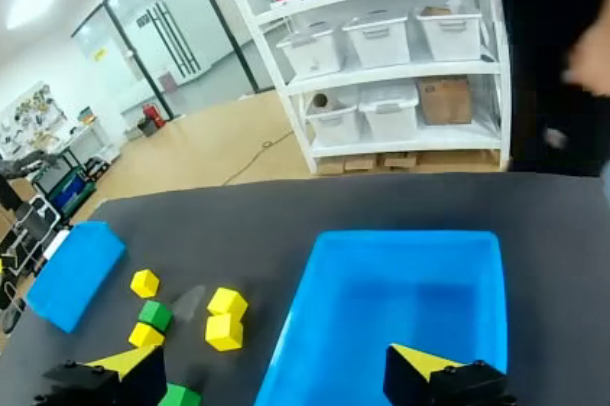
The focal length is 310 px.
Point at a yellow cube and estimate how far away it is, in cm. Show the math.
Pixel: (223, 328)
Opposite edges: (205, 333), (242, 333)
Span in the image = 242 - 205 = 37 px
Physical span ≈ 4.0 cm
Distance from the camera = focal length * physical span / span in the image = 310 * 4.0 / 37 = 33.5 cm
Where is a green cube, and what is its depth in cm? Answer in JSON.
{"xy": [181, 400], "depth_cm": 27.1}
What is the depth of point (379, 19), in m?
1.104
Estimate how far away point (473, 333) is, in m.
0.235
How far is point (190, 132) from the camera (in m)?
3.246
